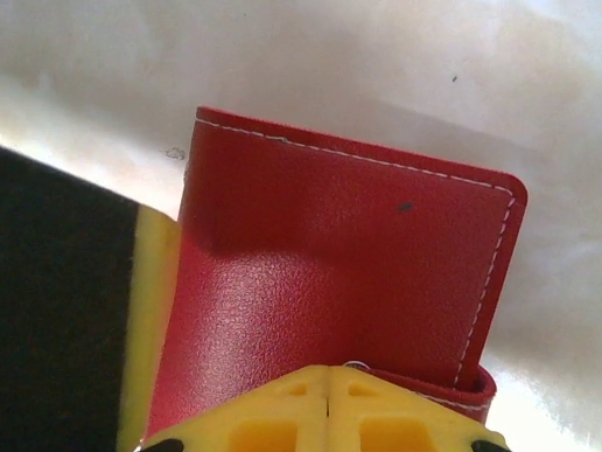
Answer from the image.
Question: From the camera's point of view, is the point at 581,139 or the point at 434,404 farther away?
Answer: The point at 581,139.

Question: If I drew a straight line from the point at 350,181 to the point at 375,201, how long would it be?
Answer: Approx. 0.6 centimetres.

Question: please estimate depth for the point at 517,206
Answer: Approx. 9.0 centimetres.

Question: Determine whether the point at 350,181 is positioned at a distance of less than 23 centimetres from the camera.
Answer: Yes.

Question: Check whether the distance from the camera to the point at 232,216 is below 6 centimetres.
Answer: No.

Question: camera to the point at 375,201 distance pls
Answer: Approx. 9.2 centimetres.

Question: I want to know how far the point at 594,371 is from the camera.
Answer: Approx. 10.4 centimetres.

